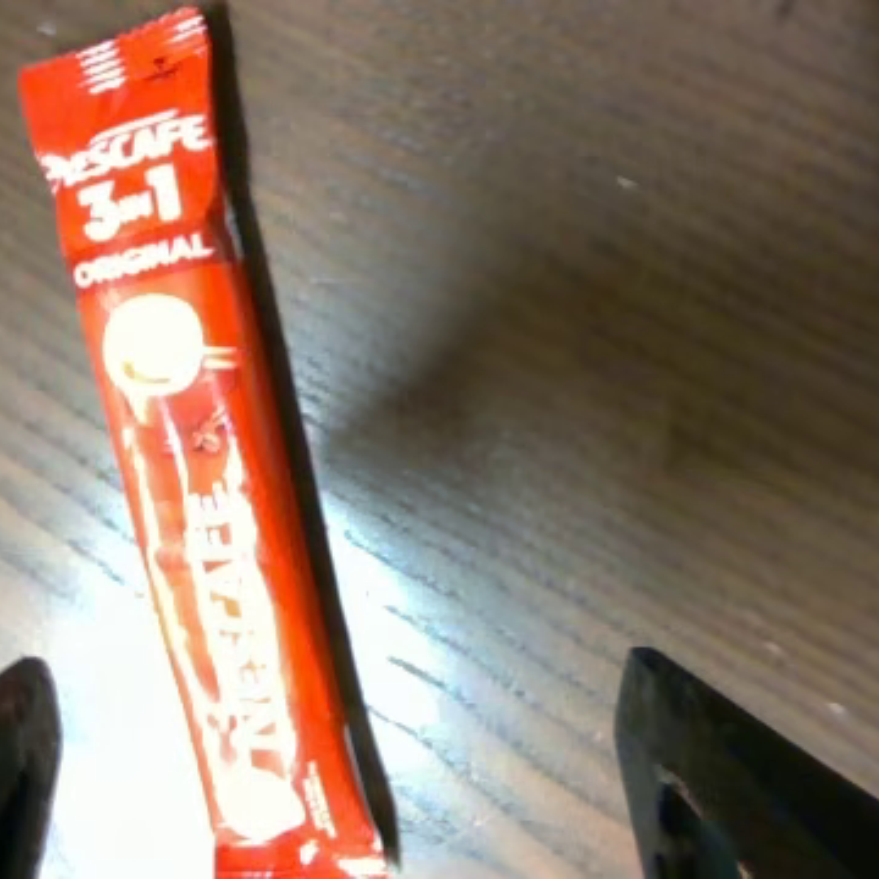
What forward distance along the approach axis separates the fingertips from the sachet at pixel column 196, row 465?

1.8 in

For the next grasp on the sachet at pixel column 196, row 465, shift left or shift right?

Left

